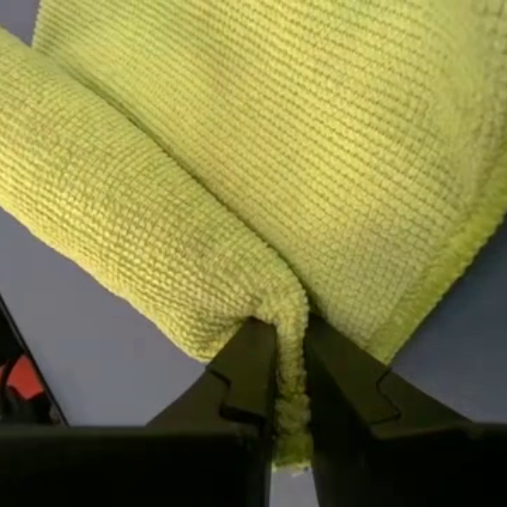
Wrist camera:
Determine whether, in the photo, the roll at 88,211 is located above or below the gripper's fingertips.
above

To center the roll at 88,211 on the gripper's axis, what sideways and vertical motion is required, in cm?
left by 4.9 and up by 2.5

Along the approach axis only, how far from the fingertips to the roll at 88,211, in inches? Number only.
0.8

